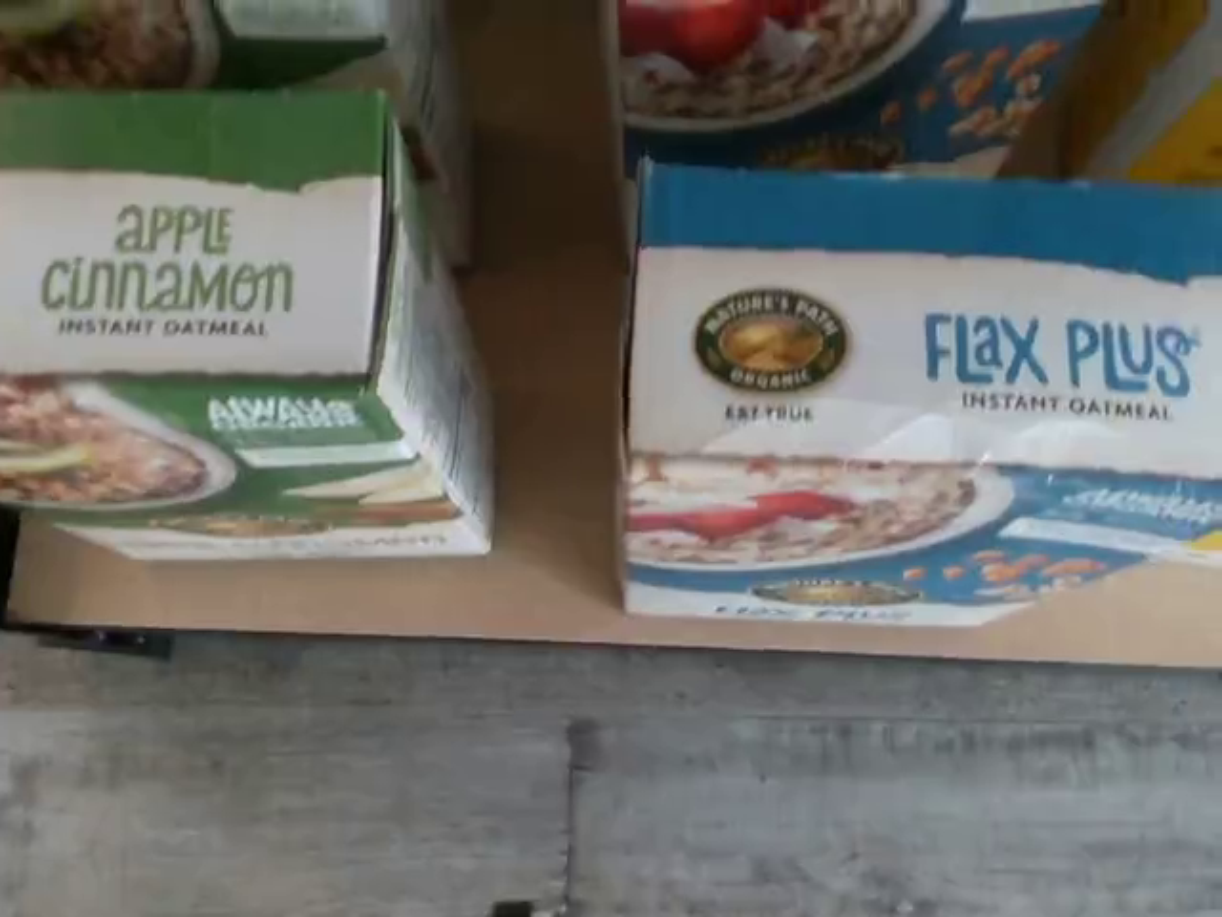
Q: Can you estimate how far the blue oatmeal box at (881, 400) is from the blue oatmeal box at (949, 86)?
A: Approx. 6.0 inches.
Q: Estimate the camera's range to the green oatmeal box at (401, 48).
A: Approx. 12.2 inches.
